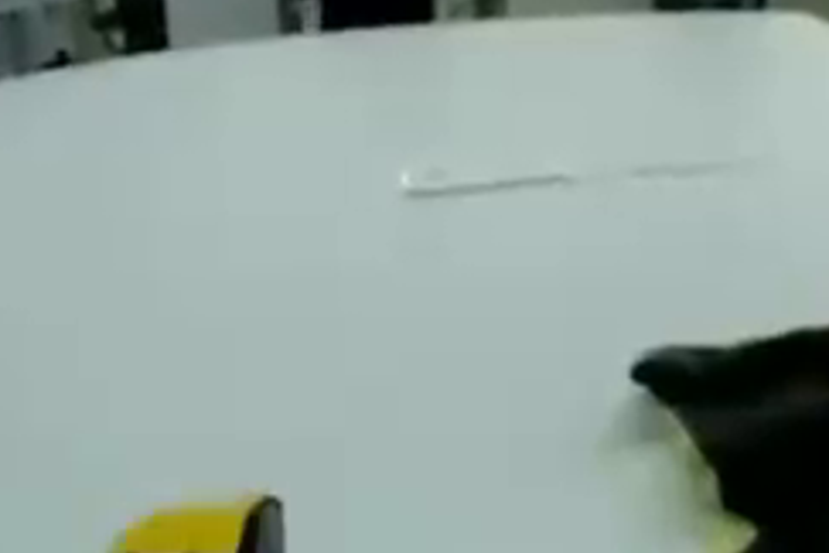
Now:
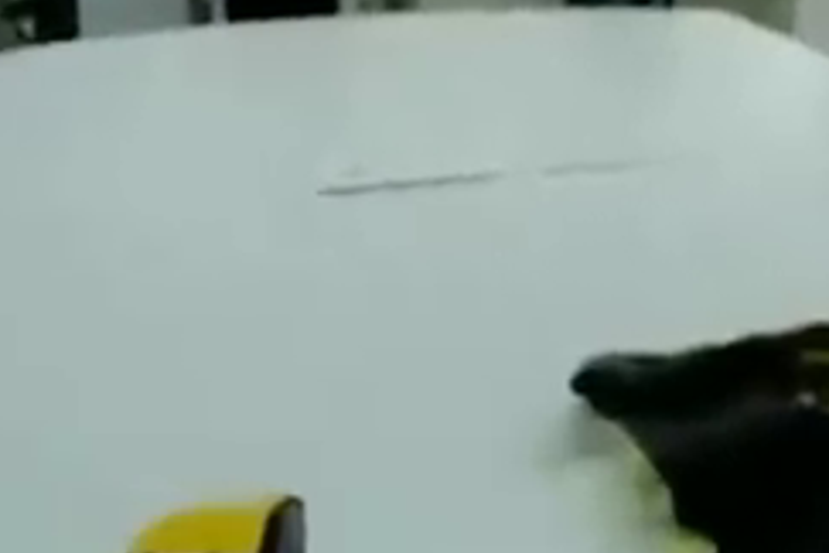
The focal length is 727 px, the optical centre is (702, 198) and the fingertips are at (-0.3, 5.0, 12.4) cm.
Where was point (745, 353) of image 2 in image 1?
[793, 346]
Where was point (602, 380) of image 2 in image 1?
[662, 371]
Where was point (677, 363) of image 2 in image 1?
[730, 355]
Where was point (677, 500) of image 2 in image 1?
[722, 484]
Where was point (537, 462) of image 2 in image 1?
[594, 448]
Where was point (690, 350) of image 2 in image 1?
[743, 343]
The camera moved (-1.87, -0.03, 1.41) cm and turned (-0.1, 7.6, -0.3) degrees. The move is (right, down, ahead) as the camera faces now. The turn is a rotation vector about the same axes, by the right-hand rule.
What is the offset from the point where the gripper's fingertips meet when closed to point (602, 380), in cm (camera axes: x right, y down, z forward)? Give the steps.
Match in image 1: (662, 371)
Lens distortion: small
Without the rotation = (662, 371) rotated by (0.1, -7.6, 0.3) degrees = (563, 372)
Disparity in x = 563 - 602 = -39 px
Pixels from centre = 563 - 702 = -139 px
Depth = (focal length × move right - pixels from centre × move ahead) / disparity = (727 × (-1.87) - (-139) × 1.41) / (-39) = (-1359.49 - (-195.99)) / (-39) = -1163.5 / (-39) = 29.8 cm
Right of the camera ≈ -4.2 cm
Down from the camera ≈ 7.7 cm
From the fingertips = (right, down, depth) - fingertips = (-4.2, 7.7, 29.8) - (-0.3, 5.0, 12.4) = (-3.9, 2.7, 17.4) cm
Between the fingers? no
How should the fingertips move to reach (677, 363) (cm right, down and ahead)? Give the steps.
Match in image 1: (730, 355)
Lens distortion: small
Without the rotation = (730, 355) rotated by (0.1, -7.6, 0.3) degrees = (633, 354)
Disparity in x = 633 - 677 = -44 px
Pixels from centre = 633 - 702 = -69 px
Depth = (focal length × move right - pixels from centre × move ahead) / disparity = (727 × (-1.87) - (-69) × 1.41) / (-44) = (-1359.49 - (-97.29)) / (-44) = -1262.2 / (-44) = 28.7 cm
Right of the camera = (x - centre x) × depth / focal length = (677 - 702) × 28.7 / 727 = -1.0 cm
Down from the camera = (y - centre y) × depth / focal length = (363 - 198) × 28.7 / 727 = 6.5 cm
From the fingertips = (right, down, depth) - fingertips = (-1.0, 6.5, 28.7) - (-0.3, 5.0, 12.4) = (-0.7, 1.5, 16.3) cm
Between the fingers? no
